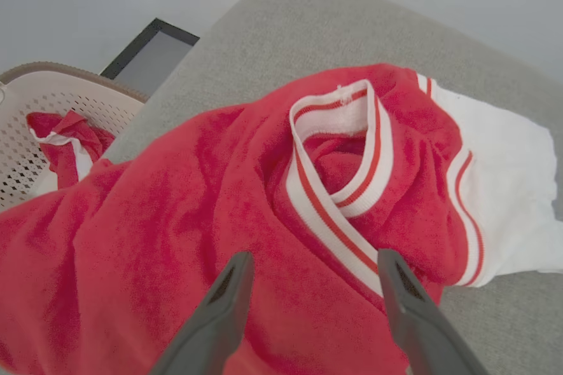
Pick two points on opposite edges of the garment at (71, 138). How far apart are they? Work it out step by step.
Actual size ≈ 8.8 cm
Edge pixels: (43, 153), (95, 127)
Size in pixels = √((95 - 43)² + (153 - 127)²) = 58 px
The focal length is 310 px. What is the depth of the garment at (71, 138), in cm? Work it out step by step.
Depth = focal length · actual size / size in pixels = 310 · 8.8 / 58 = 47.0 cm
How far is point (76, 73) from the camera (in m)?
0.466
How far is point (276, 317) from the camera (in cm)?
13.5
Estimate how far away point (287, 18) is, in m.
0.296
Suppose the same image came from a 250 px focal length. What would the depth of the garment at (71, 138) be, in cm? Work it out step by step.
Depth = focal length · actual size / size in pixels = 250 · 8.8 / 58 = 37.9 cm
